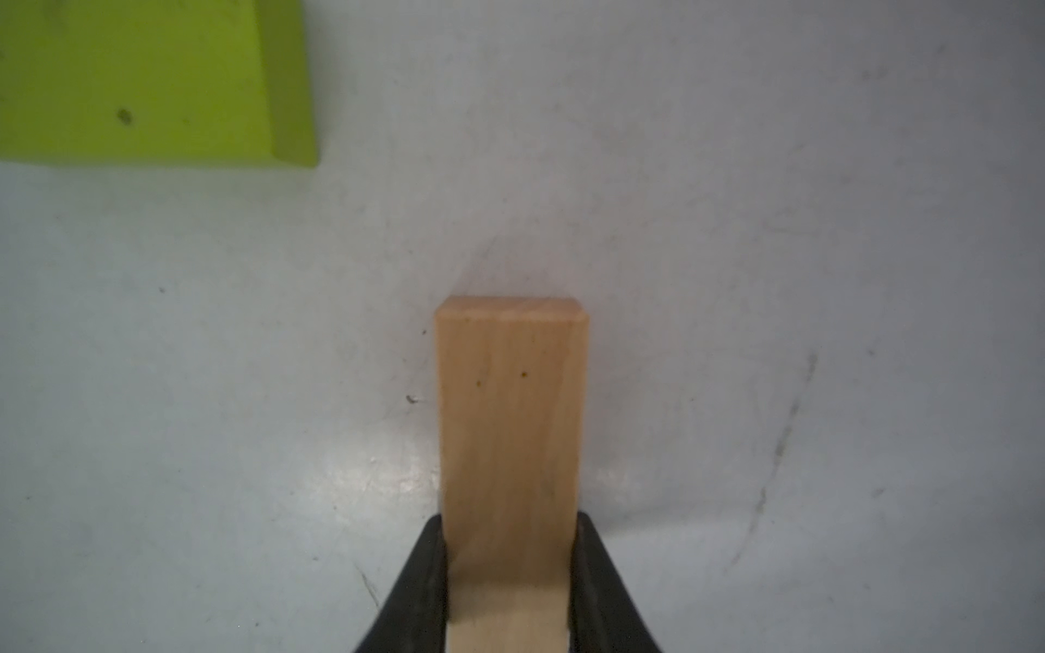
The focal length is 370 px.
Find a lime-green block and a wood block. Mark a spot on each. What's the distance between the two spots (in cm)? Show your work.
Lime-green block: at (132, 80), depth ≈ 6.0 cm
Wood block: at (509, 343), depth ≈ 7.0 cm
Offset in the image plane ≈ 7.4 cm
Depth offset = 7.0 - 6.0 = 1.0 cm
Straight-line distance = sqrt(offset in the image plane^2 + depth offset^2) = sqrt(7.4^2 + 1.0^2) = 7.5 cm
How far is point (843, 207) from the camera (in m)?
0.075
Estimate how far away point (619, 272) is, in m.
0.079
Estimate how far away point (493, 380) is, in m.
0.072
